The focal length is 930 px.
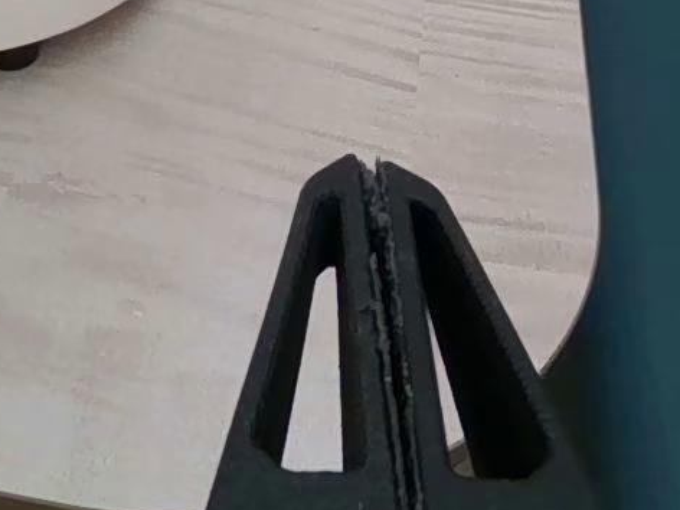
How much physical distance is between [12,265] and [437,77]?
0.176 metres

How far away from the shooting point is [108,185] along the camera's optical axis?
11.88 inches

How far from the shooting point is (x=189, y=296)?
0.279m

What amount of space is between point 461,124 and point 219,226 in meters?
0.104

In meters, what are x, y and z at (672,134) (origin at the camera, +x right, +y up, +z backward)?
(0.282, 0.104, -0.803)

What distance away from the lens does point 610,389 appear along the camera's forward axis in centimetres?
64.3

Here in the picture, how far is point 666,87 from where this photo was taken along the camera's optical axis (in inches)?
33.15

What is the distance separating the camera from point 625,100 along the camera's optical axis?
32.38 inches

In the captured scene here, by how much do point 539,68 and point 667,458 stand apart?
338mm

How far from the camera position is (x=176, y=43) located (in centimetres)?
35.1

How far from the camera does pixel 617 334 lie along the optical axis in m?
0.666

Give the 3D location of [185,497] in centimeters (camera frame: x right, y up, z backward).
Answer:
(-4.1, -6.3, -24.0)

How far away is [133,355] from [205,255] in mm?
42

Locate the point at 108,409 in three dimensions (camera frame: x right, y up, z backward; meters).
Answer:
(-0.064, -0.043, -0.252)

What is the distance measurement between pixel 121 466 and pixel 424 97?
18.2 centimetres

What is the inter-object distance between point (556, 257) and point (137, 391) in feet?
0.471

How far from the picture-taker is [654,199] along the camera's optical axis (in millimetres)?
750

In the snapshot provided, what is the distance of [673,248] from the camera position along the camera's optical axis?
2.367ft
